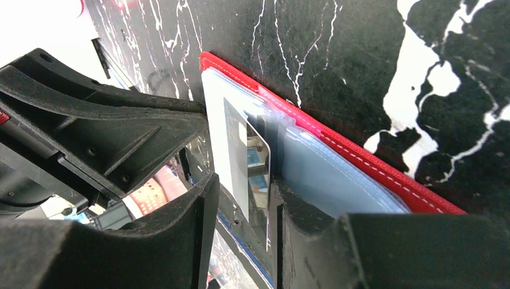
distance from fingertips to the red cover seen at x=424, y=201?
9.1 cm

